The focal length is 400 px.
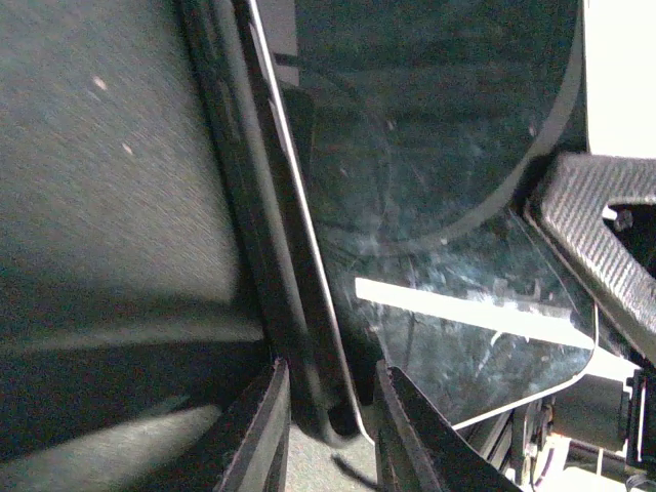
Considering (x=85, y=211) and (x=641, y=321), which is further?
(x=641, y=321)

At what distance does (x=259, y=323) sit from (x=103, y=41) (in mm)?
62

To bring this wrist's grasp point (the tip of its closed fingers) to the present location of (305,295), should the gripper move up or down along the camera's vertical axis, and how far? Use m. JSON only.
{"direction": "up", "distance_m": 0.023}

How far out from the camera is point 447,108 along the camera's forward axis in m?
0.09

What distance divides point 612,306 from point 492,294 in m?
0.03

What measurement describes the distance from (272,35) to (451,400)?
9.3 cm

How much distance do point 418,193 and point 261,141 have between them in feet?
0.12

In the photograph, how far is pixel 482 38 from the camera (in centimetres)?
9.3

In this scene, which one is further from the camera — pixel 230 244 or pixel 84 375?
pixel 230 244

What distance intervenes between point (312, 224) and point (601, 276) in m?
0.07

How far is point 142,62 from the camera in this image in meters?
0.07

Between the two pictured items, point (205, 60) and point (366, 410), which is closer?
point (205, 60)

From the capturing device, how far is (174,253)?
0.07 metres

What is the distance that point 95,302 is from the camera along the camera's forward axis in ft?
0.21

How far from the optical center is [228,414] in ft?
0.22

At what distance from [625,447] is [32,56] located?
1.453 feet

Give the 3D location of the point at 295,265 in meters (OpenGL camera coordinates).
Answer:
(-0.007, -0.003, -0.084)

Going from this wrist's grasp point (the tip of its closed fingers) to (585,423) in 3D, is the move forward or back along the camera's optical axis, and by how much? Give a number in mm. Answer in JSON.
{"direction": "forward", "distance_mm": 250}

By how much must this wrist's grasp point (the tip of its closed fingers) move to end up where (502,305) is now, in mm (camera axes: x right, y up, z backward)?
(42, 19, -3)

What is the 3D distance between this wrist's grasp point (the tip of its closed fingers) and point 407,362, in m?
0.02

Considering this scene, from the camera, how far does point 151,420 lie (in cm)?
7.3

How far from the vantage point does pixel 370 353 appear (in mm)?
93

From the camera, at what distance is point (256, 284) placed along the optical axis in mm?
89

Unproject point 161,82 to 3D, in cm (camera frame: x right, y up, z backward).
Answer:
(-2.9, 2.9, -7.0)

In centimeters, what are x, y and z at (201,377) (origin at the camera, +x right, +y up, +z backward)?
(-2.6, -2.6, -8.1)
